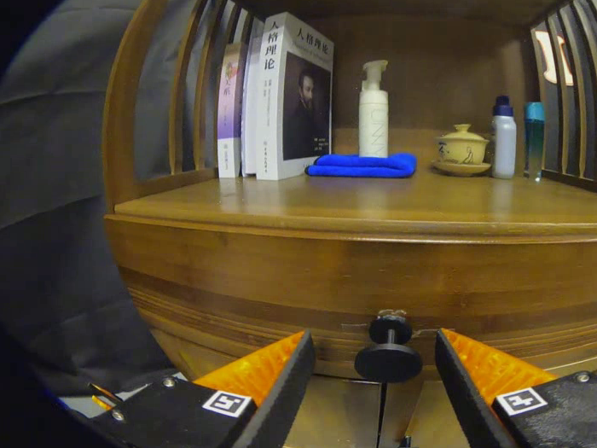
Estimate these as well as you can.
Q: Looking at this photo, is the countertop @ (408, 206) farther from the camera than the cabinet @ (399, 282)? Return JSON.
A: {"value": true}
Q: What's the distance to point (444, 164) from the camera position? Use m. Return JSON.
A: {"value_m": 0.336}
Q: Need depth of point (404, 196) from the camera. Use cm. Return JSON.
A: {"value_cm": 21.5}
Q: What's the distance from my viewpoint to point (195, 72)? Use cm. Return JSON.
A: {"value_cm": 31.9}
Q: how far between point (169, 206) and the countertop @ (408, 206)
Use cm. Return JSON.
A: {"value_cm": 19.8}
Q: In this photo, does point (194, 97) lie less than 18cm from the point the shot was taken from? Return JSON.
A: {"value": false}
